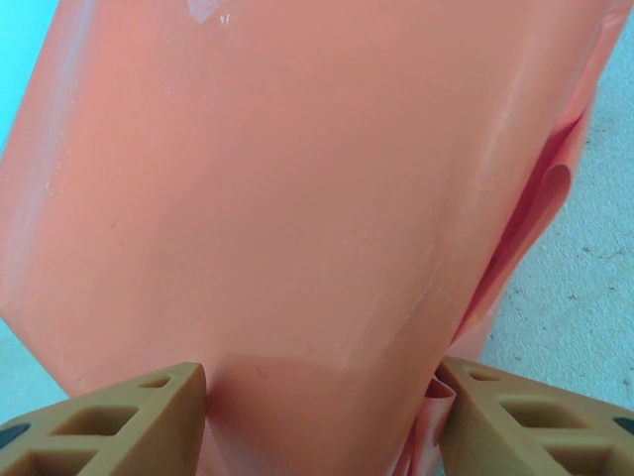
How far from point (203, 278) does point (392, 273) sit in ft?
0.163

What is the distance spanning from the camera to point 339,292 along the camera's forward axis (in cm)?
7.5

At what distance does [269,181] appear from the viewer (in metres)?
0.087

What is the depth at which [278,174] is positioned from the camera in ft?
0.282

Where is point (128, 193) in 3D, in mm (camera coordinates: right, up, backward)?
(-57, 13, -118)

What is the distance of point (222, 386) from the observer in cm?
8.9

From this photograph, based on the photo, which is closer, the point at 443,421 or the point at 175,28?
the point at 443,421

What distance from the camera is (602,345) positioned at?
11.1 cm

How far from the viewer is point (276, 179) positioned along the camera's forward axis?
0.283 feet

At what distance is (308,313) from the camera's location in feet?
0.256

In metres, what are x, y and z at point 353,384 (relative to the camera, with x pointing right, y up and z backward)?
(0.007, -0.027, -0.071)

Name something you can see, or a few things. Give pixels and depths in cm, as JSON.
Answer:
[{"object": "paper", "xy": [297, 198], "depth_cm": 8.3}]

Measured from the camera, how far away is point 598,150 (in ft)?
0.389

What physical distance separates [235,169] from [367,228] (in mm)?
39

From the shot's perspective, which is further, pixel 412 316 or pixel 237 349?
pixel 237 349

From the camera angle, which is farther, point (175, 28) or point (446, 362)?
point (175, 28)
